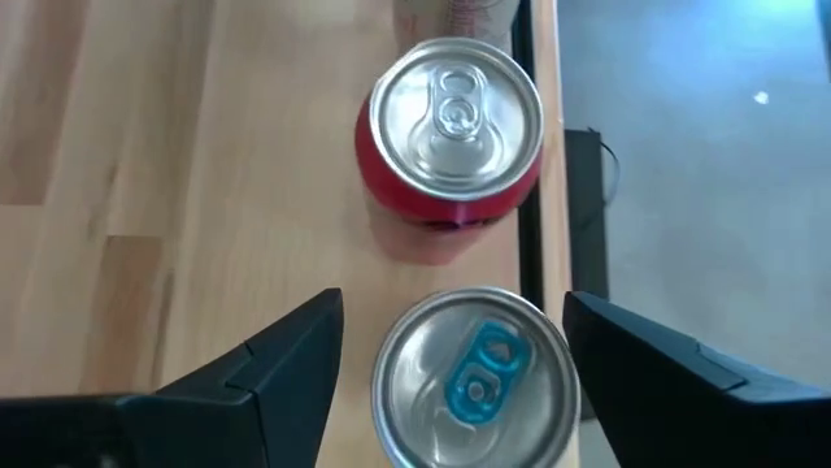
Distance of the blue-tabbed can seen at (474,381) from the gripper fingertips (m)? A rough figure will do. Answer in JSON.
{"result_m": 0.02}
